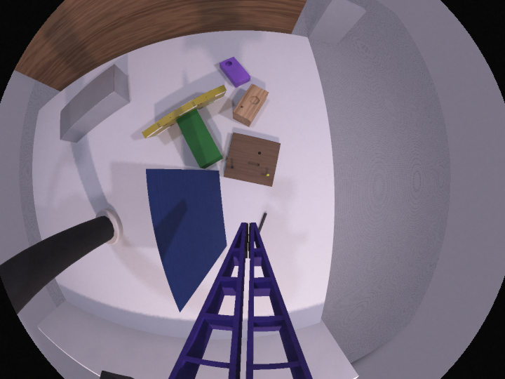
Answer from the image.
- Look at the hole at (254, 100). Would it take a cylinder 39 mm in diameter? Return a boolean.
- false
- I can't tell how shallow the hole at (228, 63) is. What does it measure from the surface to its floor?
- 10 mm
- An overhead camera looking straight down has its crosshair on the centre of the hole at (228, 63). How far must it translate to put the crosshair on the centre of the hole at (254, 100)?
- 119 mm
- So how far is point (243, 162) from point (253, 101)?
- 121 mm
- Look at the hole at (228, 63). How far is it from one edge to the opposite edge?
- 16 mm
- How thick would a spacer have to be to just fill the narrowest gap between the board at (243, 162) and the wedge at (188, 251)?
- 9 mm
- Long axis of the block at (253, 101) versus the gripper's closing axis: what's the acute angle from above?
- 61 deg
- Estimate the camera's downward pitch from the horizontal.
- 82 deg
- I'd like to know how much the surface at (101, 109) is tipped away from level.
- 90 deg
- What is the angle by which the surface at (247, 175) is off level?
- 0 deg
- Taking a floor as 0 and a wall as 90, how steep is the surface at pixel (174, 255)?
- 76 deg
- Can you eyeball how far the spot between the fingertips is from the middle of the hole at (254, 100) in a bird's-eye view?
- 188 mm
